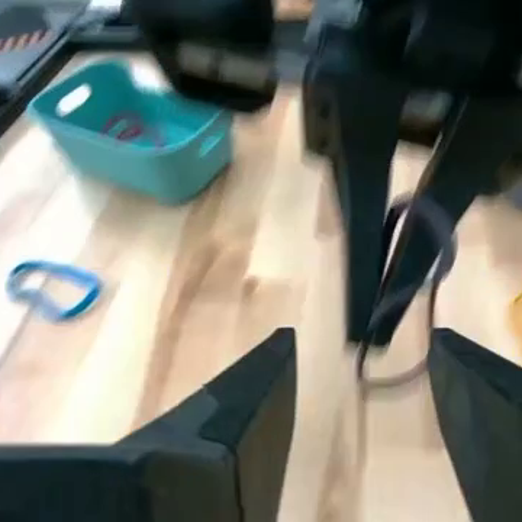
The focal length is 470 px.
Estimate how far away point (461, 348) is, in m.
0.092
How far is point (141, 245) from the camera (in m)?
0.354
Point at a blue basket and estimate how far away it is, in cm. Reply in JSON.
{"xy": [167, 161], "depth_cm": 34.1}
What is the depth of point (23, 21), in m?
2.663
